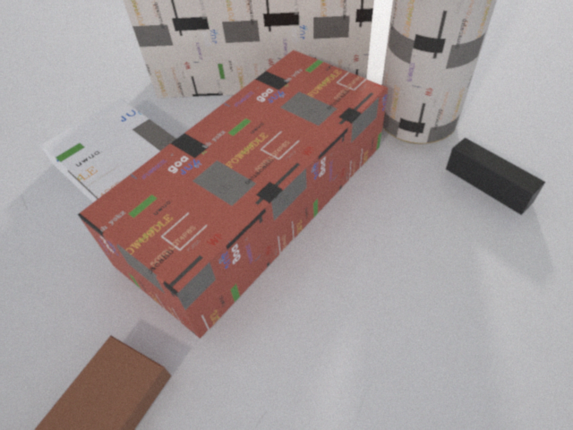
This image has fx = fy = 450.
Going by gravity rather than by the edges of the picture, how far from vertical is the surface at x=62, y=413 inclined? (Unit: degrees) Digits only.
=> 90
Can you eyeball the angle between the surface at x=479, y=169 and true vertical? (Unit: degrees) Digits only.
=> 1
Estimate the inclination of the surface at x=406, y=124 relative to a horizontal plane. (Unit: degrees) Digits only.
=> 90
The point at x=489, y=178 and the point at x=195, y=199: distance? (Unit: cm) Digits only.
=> 16.5
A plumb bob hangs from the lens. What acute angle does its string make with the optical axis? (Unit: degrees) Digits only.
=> 38
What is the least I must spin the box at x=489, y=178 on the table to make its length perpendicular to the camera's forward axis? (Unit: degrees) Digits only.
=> 48
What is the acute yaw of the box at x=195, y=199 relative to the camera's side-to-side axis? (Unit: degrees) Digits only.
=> 51
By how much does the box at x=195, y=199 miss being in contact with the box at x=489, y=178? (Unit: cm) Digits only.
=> 4.4
